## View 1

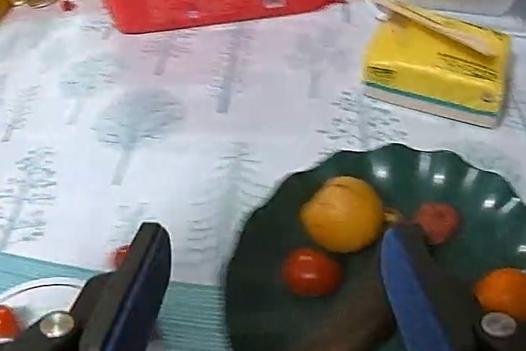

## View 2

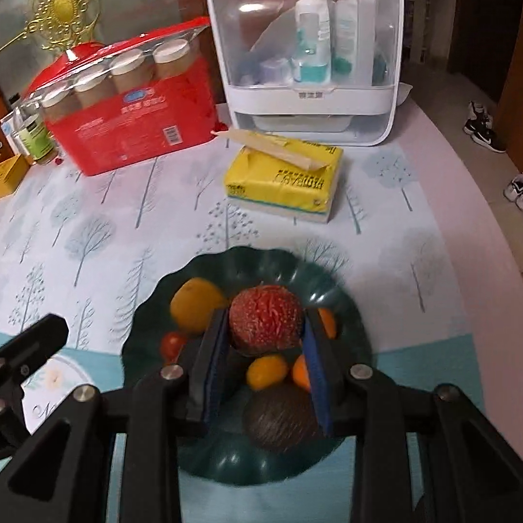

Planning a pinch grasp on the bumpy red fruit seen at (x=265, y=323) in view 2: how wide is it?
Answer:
1.2 in
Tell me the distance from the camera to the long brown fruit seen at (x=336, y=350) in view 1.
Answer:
9.8 in
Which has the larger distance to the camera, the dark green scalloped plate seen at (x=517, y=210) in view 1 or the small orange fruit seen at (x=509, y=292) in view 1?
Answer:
the dark green scalloped plate
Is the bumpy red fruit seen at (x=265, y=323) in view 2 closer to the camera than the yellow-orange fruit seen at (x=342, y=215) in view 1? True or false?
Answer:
true
